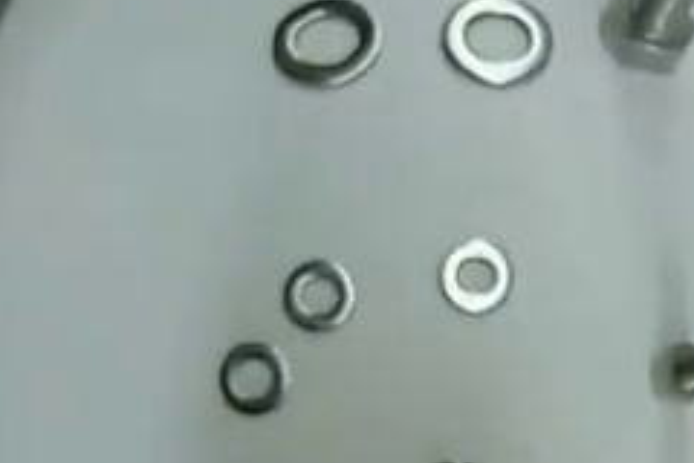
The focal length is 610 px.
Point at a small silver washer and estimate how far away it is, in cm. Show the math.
Position in the image: (487, 7)
Edge pixels: (453, 18), (543, 63)
Size in the image = sqrt((543 - 453)^2 + (63 - 18)^2) = 101 px
Real size: about 3.3 cm
Distance = focal length * real size / size in the image = 610 * 3.3 / 101 = 19.9 cm
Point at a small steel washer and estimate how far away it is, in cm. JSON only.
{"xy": [333, 7], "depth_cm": 19.4}
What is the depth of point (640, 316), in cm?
16.0
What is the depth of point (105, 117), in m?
0.18
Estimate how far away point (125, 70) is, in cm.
18.6
